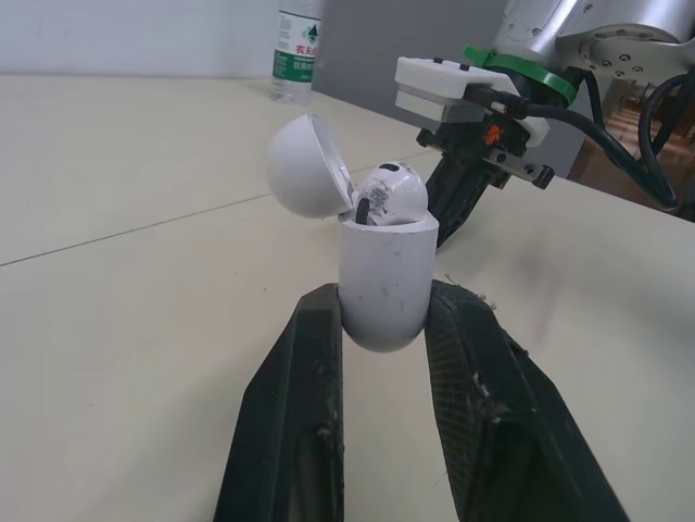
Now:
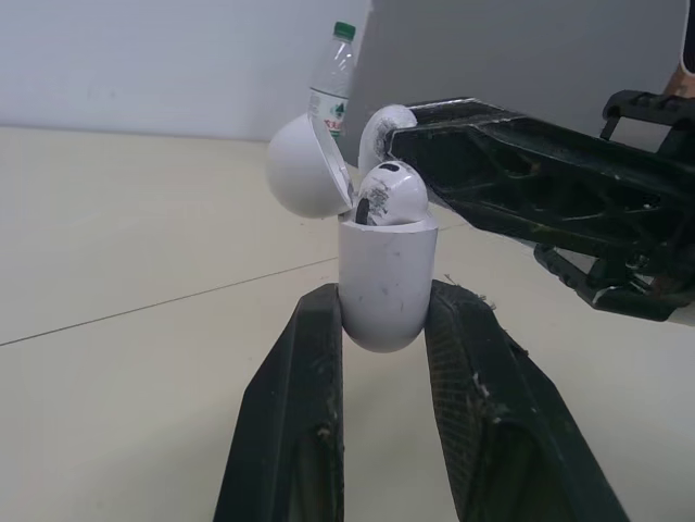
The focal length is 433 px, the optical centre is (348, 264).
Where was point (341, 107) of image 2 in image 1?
[314, 30]
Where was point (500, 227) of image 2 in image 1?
moved
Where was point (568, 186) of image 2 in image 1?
moved
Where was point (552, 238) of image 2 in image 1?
moved
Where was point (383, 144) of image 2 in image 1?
moved
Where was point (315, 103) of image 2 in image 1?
[286, 28]
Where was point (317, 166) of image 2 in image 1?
moved
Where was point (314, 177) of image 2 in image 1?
moved
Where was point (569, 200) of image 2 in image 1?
moved
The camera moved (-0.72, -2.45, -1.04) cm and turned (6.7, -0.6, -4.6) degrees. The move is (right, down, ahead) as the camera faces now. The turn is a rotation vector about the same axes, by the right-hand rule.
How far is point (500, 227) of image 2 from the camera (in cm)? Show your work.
Same point in image 1: it moved, so can't triangulate
Depth by eye ≈ 9.7 cm
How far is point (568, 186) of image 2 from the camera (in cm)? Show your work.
Same point in image 1: it moved, so can't triangulate
Depth by eye ≈ 8.9 cm
